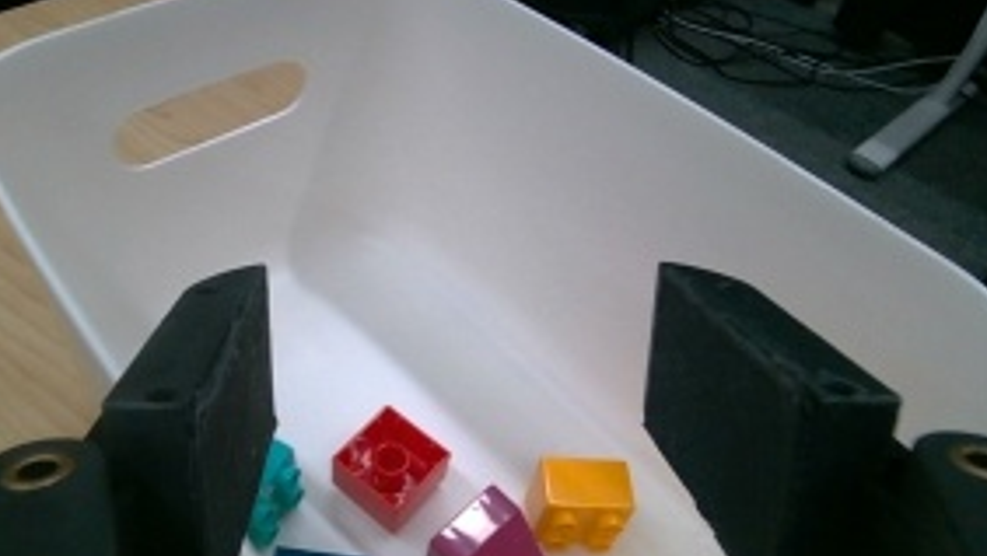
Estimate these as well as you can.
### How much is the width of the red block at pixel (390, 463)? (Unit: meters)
About 0.033 meters.

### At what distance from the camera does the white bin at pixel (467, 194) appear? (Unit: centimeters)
About 32.8 centimeters.

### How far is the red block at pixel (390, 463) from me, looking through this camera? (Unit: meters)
About 0.281 meters.

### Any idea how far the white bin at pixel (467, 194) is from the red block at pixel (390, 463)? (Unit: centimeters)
About 11.8 centimeters.

